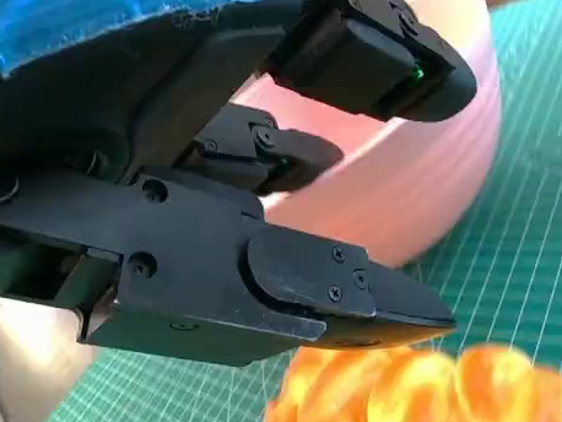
depth to the bowl at column 430, row 168 ... 183 mm
the surface at column 454, row 302 compared to the surface at column 54, row 266, nearer ... The surface at column 54, row 266
camera range to the surface at column 519, row 3 ... 435 mm
the surface at column 73, row 117 depth from viewpoint ... 61 mm
depth reading for the surface at column 22, row 371 ... 1781 mm
est. distance the surface at column 22, row 371 to the bowl at column 430, row 168 ... 2001 mm
Euclidean distance the surface at column 54, row 266 to the surface at column 286, row 144 ... 99 mm
3D distance between the surface at column 73, row 117 and the surface at column 263, row 150 ... 91 mm
